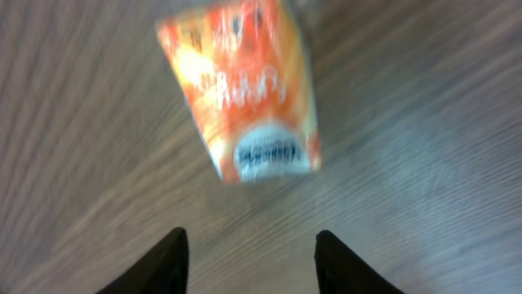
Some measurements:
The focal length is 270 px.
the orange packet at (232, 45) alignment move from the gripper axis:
left 0.4 inches, up 2.5 inches
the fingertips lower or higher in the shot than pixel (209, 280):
higher
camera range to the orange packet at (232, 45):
3.8 inches
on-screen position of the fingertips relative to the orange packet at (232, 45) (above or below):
below
